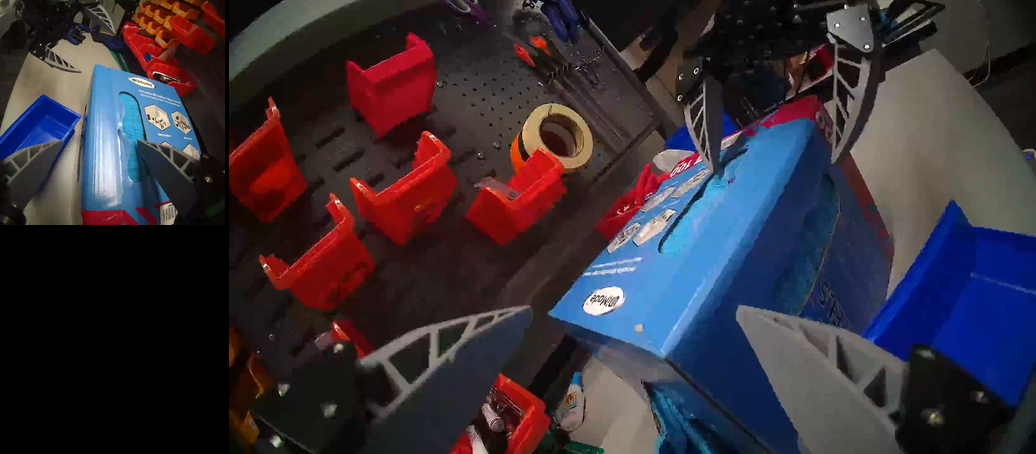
larger camera distance the light blue shop towel at pixel (131, 125) or the point at (3, 108)	the point at (3, 108)
the point at (143, 168) camera depth	0.113 m
depth to the point at (195, 99)	0.401 m
distance from camera to the point at (48, 199)	0.188 m
the point at (3, 108) / the light blue shop towel at pixel (131, 125) distance	1.538 m
the point at (91, 108) depth	0.132 m
